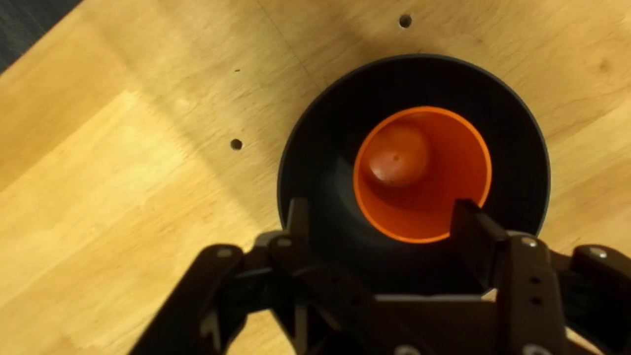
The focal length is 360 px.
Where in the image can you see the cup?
[454,172]

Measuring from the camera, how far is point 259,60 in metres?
0.28

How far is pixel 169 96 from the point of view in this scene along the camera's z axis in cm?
29.2

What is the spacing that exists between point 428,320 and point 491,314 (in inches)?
0.64

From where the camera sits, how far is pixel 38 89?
295mm

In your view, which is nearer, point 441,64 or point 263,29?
point 441,64

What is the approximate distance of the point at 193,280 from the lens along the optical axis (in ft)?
0.33

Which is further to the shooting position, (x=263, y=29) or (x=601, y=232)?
(x=601, y=232)

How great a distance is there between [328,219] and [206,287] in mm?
193

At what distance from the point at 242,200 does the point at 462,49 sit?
0.21 metres

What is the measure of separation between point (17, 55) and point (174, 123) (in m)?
1.17

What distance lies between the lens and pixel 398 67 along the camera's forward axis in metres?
0.23

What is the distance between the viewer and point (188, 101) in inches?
11.52

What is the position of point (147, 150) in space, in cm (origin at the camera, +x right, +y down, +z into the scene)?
(-14.3, -2.4, 30.4)

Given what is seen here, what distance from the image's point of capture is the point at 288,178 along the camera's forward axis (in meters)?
0.24

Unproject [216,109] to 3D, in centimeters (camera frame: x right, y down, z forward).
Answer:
(-8.1, -5.6, 29.3)

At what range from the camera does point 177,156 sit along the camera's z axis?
0.998ft

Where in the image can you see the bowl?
(311,143)

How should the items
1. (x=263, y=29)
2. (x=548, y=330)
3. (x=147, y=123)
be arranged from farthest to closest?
(x=147, y=123) → (x=263, y=29) → (x=548, y=330)
